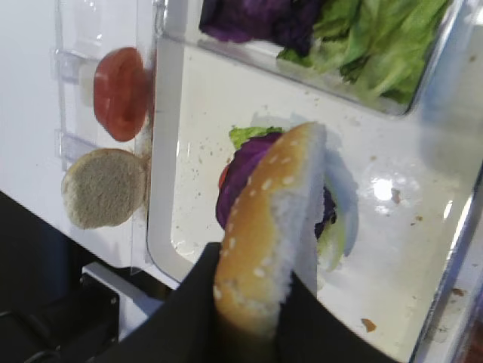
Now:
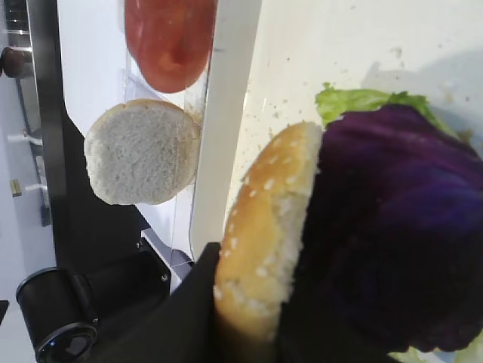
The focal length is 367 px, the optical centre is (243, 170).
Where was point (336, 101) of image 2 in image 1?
[239, 134]
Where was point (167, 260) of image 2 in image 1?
[114, 284]
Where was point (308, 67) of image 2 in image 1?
[218, 117]
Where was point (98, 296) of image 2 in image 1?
[56, 327]
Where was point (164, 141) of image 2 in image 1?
[119, 177]
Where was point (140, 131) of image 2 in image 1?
[103, 171]
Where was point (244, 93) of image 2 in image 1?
[177, 136]
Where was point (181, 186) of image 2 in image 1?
[133, 209]
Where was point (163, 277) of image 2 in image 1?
[112, 300]
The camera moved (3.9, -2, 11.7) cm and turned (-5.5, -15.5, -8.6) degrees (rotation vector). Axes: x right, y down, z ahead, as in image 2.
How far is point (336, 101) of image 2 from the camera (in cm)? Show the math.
Match in image 1: (239, 134)
Lens distortion: small
Without the rotation = (239, 134) rotated by (5.5, 15.5, 8.6) degrees = (349, 103)
Parallax in x = 349 - 336 = 13 px
Pixels from centre = 349 - 243 = 106 px
Depth = (focal length * move right - pixels from centre * move ahead) / parallax = (367 * 3.9 - 106 * 11.7) / 13 = (1431.3 - 1240.2) / 13 = 191.1 / 13 = 14.7 cm
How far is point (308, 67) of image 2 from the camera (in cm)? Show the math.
Match in image 1: (218, 117)
Lens distortion: small
Without the rotation = (218, 117) rotated by (5.5, 15.5, 8.6) degrees = (330, 83)
Parallax in x = 330 - 308 = 22 px
Pixels from centre = 330 - 243 = 87 px
Depth = (focal length * move right - pixels from centre * move ahead) / parallax = (367 * 3.9 - 87 * 11.7) / 22 = (1431.3 - 1017.9) / 22 = 413.4 / 22 = 18.8 cm
